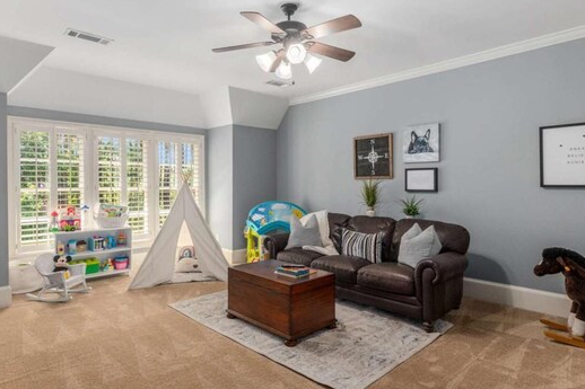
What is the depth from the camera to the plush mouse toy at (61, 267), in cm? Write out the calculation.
Opposite edges: (64, 254), (64, 278)
Real size parallel to the image plane ≈ 29.0 cm
Apparent size = 278 − 254 = 24 px
Focal length ≈ 370 px
Depth = focal length × real size ÷ apparent size = 370 × 29.0 ÷ 24 = 447.1 cm
